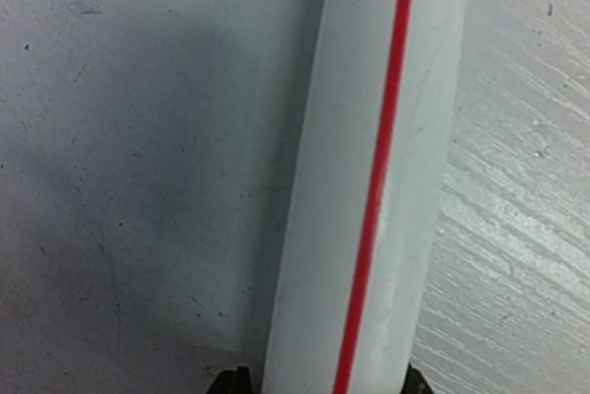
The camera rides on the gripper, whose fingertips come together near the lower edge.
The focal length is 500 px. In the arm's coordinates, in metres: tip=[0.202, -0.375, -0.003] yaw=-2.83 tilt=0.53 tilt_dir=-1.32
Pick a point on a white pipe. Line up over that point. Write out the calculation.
White pipe: at (311, 342)
Going straight down, the gripper lands at: (325, 386)
Error right in the picture ~ -0.002 m
Error up in the picture ~ 0.012 m
Picture right, in the arm's axes = (cos(yaw), sin(yaw)) = (cos(-2.83), sin(-2.83)) = (-0.952, -0.307)
Picture up, in the arm's axes = (-sin(yaw), cos(yaw)) = (0.307, -0.952)
Move = error right * picture right + error up * picture up = -0.002 * (-0.952, -0.307) + 0.012 * (0.307, -0.952) = (0.006, -0.011) m
Target = tip + move = (0.202, -0.375) + (0.006, -0.011) = (0.208, -0.386) m
Length of the move = sqrt(0.006**2 + (-0.011)**2) = 0.013 m
Lined up already (within 0.02 m)? 0.013 < 0.02, so yes
